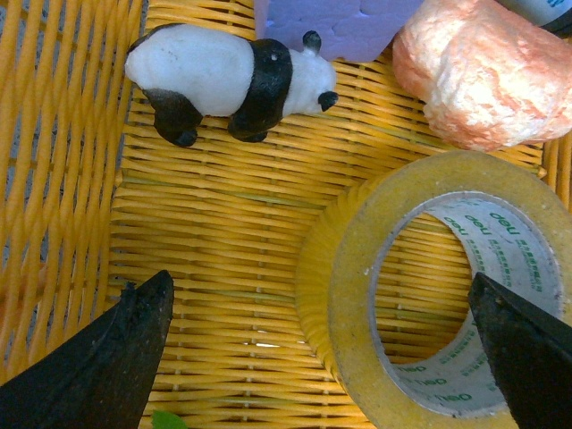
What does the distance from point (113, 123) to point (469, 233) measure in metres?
0.167

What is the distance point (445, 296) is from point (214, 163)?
0.131 metres

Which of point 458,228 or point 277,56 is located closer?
point 277,56

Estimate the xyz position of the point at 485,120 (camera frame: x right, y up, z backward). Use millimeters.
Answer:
(80, 40, -141)

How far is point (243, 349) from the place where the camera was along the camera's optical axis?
157 mm

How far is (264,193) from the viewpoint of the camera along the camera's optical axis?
0.551 ft

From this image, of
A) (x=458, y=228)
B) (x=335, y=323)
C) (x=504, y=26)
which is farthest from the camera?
(x=458, y=228)

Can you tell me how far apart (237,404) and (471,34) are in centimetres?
18.2

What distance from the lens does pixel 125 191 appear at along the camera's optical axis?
151 millimetres

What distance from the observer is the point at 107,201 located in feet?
0.474

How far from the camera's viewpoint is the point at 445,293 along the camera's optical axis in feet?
0.587

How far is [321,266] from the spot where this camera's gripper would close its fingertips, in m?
0.029

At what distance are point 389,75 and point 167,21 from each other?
0.359ft

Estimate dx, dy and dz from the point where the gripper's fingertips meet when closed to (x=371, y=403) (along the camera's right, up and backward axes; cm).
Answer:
(1.8, -4.2, -1.4)

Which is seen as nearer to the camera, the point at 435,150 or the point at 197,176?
the point at 197,176

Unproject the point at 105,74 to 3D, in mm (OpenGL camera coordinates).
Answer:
(-71, 58, -140)

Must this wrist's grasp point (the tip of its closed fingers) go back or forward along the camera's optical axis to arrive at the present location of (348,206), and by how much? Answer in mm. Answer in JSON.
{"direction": "forward", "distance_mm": 35}

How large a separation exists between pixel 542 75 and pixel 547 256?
0.071 m

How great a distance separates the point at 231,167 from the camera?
6.44 inches

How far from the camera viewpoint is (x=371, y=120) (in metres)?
0.177

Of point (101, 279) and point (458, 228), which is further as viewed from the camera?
point (458, 228)

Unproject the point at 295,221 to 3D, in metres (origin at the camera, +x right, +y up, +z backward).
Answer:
(0.005, -0.001, -0.168)

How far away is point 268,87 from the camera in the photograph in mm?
125

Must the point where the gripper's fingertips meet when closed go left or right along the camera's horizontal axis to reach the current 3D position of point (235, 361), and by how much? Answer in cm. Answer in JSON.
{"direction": "left", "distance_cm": 3.2}

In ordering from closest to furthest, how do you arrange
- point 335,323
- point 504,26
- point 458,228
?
point 335,323 → point 504,26 → point 458,228

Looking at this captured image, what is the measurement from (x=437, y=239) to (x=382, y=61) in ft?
0.309

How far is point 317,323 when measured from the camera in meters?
0.131
